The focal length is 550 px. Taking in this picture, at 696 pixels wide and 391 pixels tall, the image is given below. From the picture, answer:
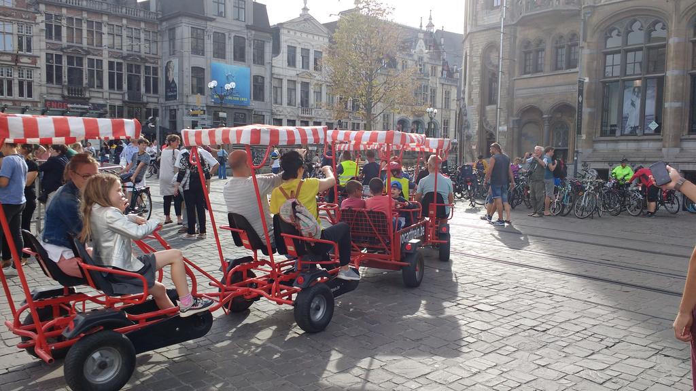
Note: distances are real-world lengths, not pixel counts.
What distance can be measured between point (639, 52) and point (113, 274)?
80.8 feet

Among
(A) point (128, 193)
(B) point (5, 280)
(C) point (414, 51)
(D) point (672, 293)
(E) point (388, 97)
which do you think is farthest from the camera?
(C) point (414, 51)

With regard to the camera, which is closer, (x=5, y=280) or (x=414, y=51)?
(x=5, y=280)

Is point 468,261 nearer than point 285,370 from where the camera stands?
No

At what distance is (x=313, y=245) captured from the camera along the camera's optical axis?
569 centimetres

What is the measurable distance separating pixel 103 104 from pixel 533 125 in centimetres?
3167

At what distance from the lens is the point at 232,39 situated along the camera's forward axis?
4725 centimetres

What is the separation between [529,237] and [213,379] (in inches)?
340

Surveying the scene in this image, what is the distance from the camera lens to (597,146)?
80.8 feet

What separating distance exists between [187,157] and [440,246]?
502cm

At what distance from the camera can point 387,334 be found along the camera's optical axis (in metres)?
5.35

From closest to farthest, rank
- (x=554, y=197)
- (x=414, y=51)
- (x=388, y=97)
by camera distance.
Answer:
(x=554, y=197) < (x=388, y=97) < (x=414, y=51)

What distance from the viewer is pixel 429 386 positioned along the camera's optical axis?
13.8 feet

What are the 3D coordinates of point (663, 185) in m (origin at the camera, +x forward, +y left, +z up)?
(2.83, -1.62, 0.05)

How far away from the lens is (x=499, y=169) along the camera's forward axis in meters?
13.3

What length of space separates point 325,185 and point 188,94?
41241mm

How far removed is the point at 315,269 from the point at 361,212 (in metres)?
1.50

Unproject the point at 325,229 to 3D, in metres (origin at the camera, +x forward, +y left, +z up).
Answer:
(5.88, 0.24, -0.37)

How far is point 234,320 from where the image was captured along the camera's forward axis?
5742 millimetres

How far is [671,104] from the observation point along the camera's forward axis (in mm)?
21641

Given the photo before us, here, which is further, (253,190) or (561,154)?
(561,154)

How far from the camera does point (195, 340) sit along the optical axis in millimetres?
5172

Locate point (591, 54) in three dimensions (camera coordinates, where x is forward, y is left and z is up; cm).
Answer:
(2425, -1072, 620)
